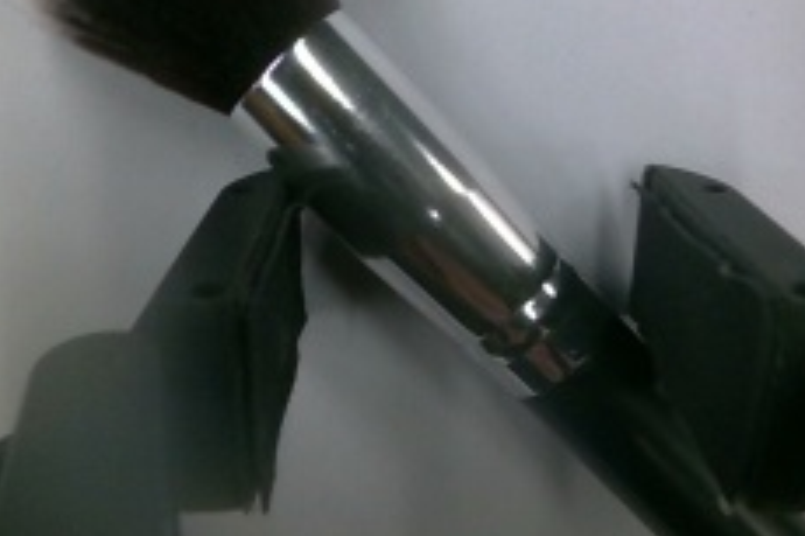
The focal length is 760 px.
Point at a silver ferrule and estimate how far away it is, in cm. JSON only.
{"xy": [390, 180], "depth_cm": 7.8}
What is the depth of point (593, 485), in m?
0.109
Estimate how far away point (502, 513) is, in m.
0.110
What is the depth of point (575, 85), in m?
0.104
